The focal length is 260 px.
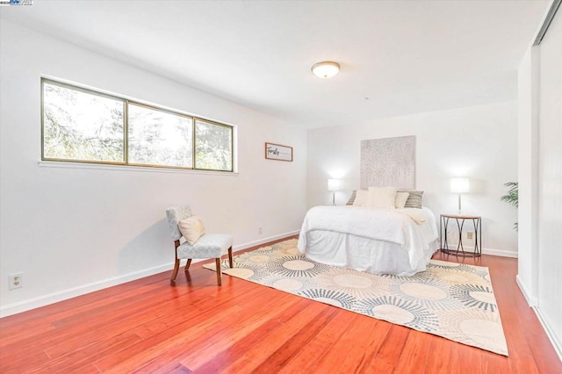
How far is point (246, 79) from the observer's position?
3.26 meters

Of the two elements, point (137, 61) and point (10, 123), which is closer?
point (10, 123)

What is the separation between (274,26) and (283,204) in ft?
12.0

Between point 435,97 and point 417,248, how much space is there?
2.29 meters

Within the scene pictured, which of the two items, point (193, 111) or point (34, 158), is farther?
point (193, 111)

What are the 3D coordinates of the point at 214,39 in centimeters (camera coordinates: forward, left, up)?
(235, 60, 133)

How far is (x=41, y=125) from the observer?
93.8 inches

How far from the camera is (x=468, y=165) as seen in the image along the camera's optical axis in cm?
431

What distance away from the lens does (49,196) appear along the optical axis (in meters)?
2.39

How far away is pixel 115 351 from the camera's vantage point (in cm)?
172

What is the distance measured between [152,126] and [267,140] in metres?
2.17

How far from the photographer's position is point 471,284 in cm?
281

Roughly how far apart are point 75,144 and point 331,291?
9.77ft

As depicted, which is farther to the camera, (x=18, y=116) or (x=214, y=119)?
(x=214, y=119)

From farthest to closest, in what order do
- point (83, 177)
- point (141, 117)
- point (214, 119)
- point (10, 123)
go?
point (214, 119)
point (141, 117)
point (83, 177)
point (10, 123)

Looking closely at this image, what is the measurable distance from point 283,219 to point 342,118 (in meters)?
2.35

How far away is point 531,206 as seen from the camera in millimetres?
2324

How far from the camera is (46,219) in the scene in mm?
2363

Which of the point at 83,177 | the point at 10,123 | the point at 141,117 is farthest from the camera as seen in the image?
the point at 141,117

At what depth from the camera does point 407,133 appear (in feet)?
15.9

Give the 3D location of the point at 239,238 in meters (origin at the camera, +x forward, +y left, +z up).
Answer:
(4.36, 0.70, -0.86)

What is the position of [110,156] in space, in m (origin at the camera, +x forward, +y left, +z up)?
(2.86, 1.88, 0.33)

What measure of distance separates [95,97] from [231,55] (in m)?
1.52
